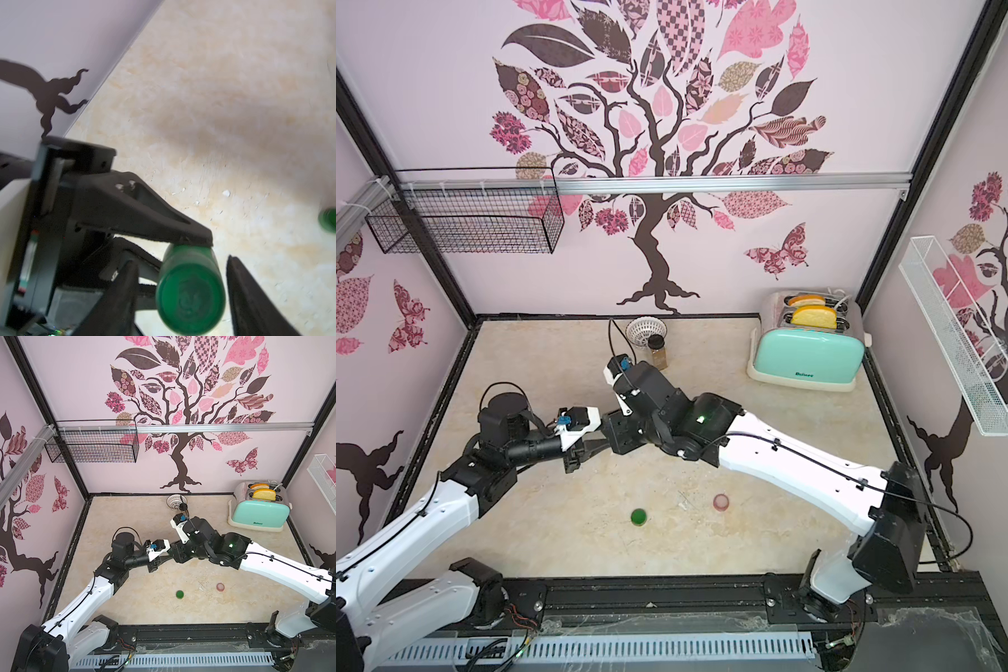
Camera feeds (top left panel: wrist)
Prompt: Sighting down the gripper, is the green paint jar near (186, 254) within 2 centimeters of that line? Format: JSON
Response: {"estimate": true}

Prompt: How far left or right of the fingertips is the lid near (189, 300), in centimeters? Format: JSON Positive means right.
Response: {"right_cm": 0.3}

Prompt: vertical offset, wrist-cam image, gripper line to the lid near (189, 300)
I need it in centimeters. Format: JSON Positive means down.
Response: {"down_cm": 0.3}

Prompt: Tell me the distance from the viewpoint to the lid near (189, 300). I need it in centimeters. Format: JSON
Response: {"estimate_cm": 8.5}

